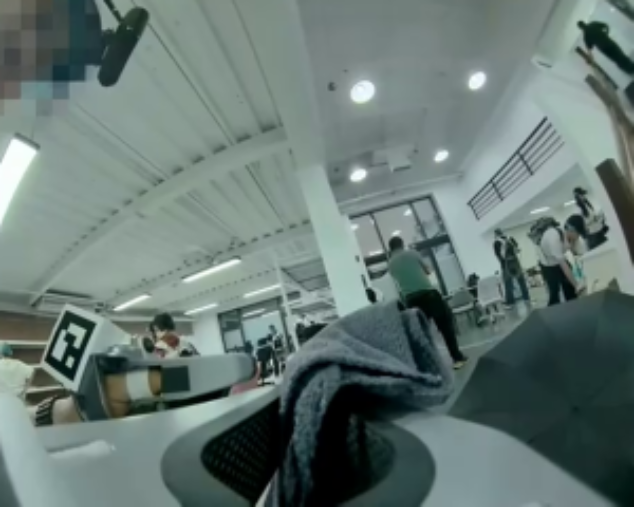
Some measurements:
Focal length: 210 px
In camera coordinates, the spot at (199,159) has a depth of 1.73 m.
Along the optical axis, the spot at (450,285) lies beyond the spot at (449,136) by 0.90 m.
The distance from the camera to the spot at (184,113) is 1.31 m.
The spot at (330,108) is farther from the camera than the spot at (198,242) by 1.59 m.
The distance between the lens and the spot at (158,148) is 1.45 m.
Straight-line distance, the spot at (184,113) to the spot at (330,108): 4.17 m.
